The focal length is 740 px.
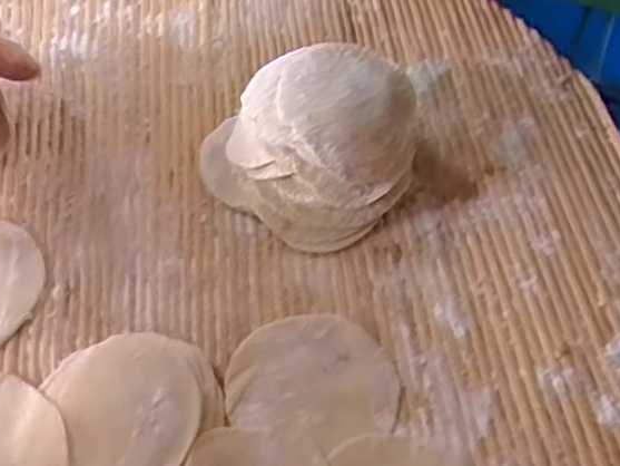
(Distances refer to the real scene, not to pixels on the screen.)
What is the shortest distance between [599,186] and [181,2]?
22.5cm

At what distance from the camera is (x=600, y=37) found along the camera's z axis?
40.9 cm

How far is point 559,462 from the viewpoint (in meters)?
0.275

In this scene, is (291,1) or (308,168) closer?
(308,168)

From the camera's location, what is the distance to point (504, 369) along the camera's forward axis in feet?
0.957

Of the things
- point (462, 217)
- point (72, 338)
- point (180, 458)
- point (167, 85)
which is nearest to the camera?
point (180, 458)

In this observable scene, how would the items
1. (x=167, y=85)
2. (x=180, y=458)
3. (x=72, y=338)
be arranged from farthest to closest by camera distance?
(x=167, y=85) → (x=72, y=338) → (x=180, y=458)

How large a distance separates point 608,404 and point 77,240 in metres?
0.222

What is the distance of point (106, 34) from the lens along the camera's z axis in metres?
0.373

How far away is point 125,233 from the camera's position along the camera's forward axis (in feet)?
1.034

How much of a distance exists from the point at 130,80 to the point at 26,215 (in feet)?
0.286

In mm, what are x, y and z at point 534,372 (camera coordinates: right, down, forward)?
(86, 54, 291)

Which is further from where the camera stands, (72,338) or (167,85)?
(167,85)

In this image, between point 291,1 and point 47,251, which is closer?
point 47,251

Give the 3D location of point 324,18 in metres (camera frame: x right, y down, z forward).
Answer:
(0.007, -0.111, 0.385)

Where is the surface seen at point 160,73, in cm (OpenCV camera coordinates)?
(-7.3, -7.9, 36.3)

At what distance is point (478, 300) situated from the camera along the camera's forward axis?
1.006ft

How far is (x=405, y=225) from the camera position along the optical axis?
1.061ft

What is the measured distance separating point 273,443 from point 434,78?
0.638 feet

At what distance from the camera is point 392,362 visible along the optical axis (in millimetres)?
289

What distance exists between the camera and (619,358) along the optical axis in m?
0.297

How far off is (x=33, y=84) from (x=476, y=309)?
228mm

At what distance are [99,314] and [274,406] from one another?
81 mm
